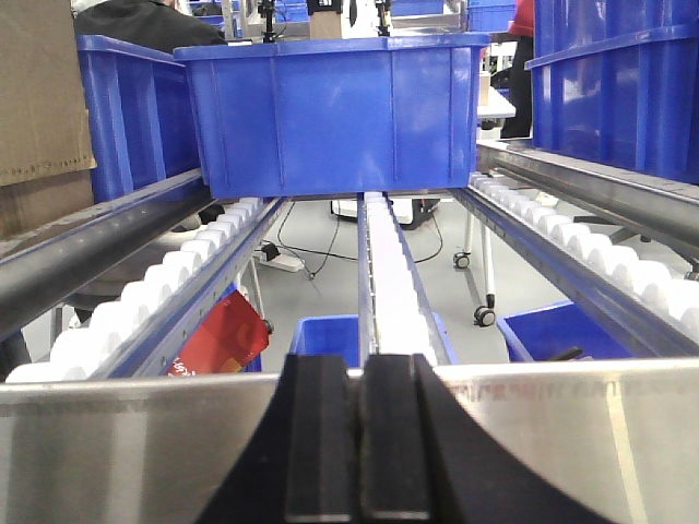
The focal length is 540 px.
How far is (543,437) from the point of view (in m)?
0.176

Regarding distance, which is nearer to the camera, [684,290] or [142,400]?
[142,400]

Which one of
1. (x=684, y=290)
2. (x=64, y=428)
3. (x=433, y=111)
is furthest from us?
(x=433, y=111)

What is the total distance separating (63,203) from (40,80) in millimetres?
108

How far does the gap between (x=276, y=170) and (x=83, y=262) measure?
280mm

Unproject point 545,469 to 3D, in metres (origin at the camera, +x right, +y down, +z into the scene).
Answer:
(0.060, 0.070, 0.169)

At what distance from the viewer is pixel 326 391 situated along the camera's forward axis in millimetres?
95

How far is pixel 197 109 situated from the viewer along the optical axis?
2.126ft

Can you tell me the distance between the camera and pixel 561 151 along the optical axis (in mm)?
829

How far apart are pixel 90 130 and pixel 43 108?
80 mm

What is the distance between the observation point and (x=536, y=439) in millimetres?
176

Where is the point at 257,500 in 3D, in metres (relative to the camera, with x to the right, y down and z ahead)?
(-0.012, 0.033, 0.071)

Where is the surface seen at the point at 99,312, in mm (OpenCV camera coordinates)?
(-148, 41, 323)

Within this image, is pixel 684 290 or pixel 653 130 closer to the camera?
pixel 684 290

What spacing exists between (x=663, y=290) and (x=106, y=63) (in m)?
0.522

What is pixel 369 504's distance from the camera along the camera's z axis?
72 mm

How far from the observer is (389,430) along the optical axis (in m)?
0.087

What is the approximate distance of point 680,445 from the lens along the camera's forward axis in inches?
6.80

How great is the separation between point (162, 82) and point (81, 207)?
0.217 m

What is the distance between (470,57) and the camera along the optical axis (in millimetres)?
625

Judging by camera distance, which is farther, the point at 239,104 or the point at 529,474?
the point at 239,104

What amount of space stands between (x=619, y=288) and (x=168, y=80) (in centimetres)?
56.4

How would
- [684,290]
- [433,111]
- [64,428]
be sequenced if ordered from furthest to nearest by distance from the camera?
[433,111] → [684,290] → [64,428]
